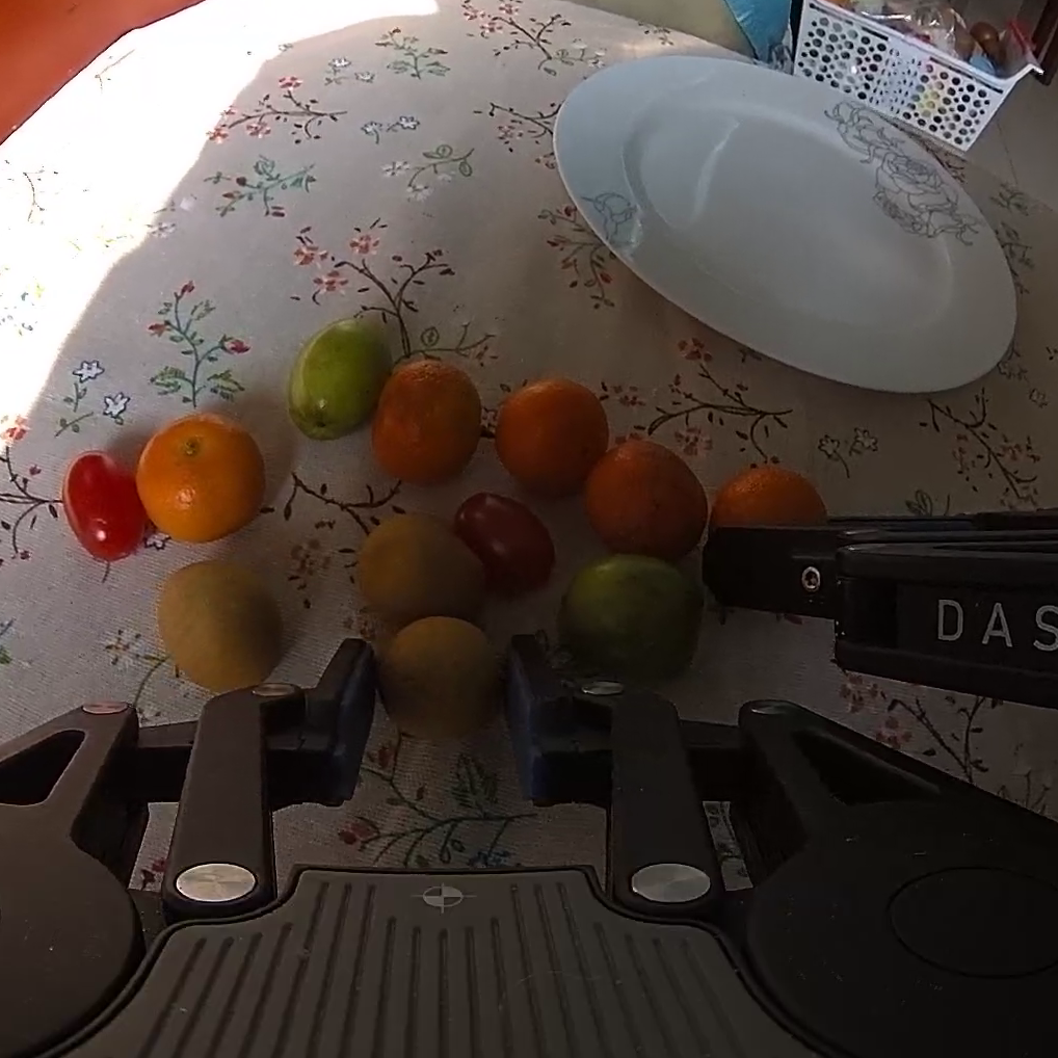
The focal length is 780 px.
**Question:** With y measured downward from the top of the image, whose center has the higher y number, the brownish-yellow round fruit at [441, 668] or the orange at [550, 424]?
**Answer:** the brownish-yellow round fruit

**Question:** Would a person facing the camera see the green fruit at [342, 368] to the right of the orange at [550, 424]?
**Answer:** yes

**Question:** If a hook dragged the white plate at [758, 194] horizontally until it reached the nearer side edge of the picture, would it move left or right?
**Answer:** right

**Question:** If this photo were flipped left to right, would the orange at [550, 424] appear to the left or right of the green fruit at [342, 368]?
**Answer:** left

